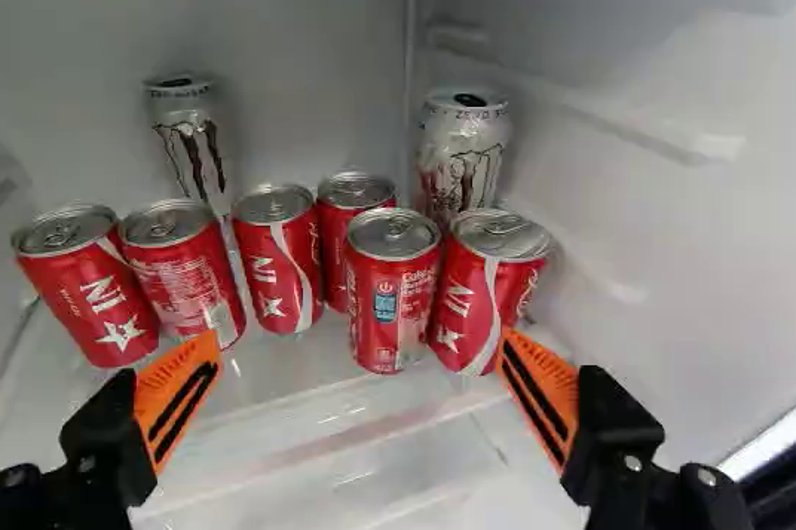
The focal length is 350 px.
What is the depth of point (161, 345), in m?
0.261
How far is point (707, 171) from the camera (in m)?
0.154
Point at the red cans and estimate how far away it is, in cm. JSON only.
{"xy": [278, 260], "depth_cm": 23.2}
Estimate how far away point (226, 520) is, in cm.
31.6
